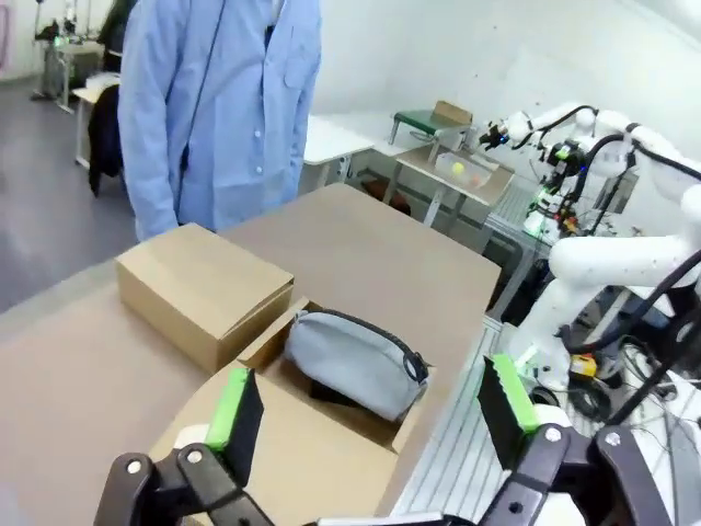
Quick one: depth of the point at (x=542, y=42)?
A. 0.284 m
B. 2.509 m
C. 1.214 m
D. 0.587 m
B
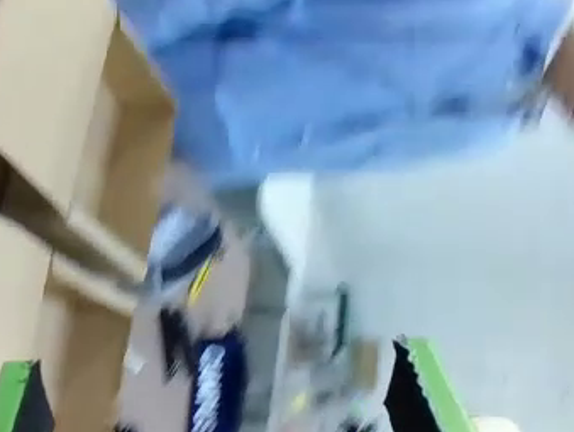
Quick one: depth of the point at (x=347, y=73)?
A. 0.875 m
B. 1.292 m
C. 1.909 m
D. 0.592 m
A
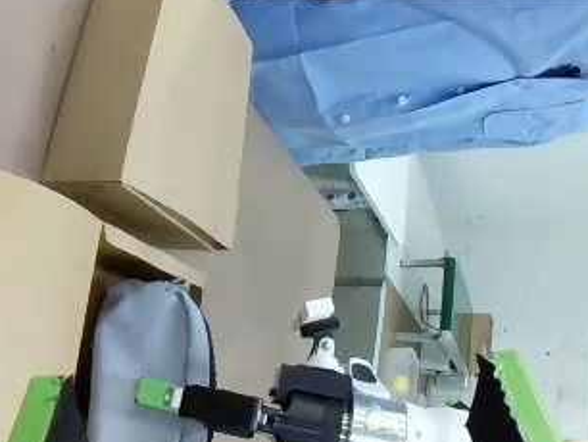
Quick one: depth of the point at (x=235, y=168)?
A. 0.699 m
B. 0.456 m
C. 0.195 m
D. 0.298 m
A
